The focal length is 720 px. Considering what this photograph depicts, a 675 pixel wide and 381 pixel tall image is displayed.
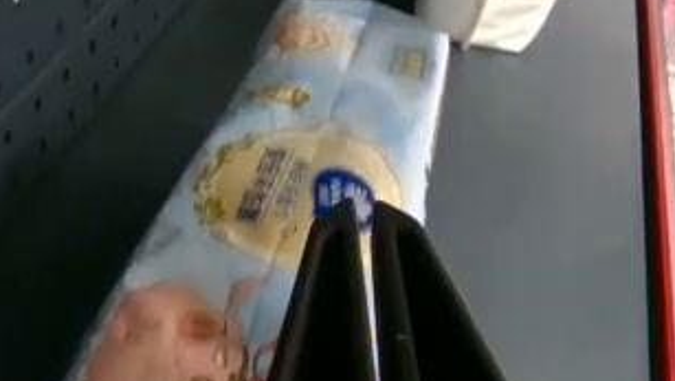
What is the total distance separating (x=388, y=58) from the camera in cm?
26.0

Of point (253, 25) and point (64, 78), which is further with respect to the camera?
point (253, 25)

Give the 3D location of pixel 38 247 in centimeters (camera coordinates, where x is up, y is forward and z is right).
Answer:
(-2.6, 31.0, -13.3)

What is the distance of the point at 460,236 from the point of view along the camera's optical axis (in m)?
0.351

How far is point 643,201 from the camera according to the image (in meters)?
0.383

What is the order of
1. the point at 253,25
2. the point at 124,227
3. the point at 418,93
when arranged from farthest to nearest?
the point at 253,25 → the point at 124,227 → the point at 418,93

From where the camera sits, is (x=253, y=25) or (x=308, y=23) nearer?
(x=308, y=23)

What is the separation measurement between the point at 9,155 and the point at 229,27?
0.642 ft

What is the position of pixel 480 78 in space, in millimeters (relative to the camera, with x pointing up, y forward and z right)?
(68, 452, 88)

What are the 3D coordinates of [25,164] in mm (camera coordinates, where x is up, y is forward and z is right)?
(12, 320, -142)

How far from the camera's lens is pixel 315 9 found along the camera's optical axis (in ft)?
0.900

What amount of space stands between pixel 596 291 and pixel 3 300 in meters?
0.264

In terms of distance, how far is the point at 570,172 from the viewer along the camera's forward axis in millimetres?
395

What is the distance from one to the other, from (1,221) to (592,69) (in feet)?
1.189

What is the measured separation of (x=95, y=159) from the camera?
0.355 m

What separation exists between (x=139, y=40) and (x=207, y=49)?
0.048 metres

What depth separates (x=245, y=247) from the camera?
0.623ft

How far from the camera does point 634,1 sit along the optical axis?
54.1 cm

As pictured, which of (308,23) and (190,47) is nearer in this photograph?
(308,23)

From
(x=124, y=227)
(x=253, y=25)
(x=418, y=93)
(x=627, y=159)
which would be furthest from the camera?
(x=253, y=25)

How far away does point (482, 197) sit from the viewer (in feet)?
1.228

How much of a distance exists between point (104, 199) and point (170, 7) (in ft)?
0.504

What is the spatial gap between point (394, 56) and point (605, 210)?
0.174 meters
